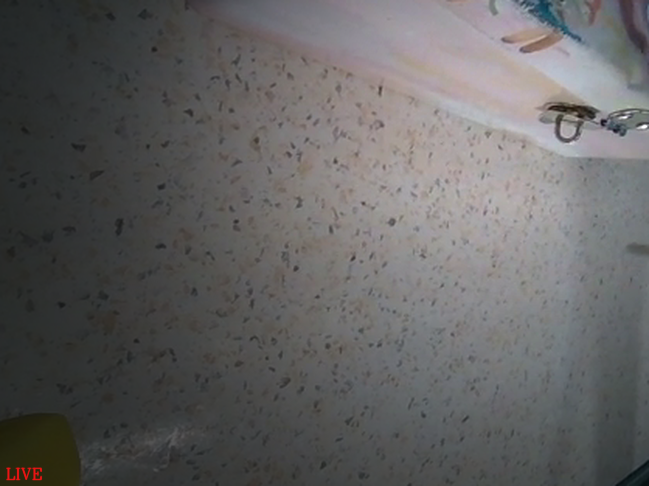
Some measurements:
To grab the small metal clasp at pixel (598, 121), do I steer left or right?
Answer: Relative to my fingers, the small metal clasp at pixel (598, 121) is on my right.
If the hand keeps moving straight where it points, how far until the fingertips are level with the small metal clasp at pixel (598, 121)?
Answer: The approach depth from the fingertips to the small metal clasp at pixel (598, 121) is about 0.120 m.
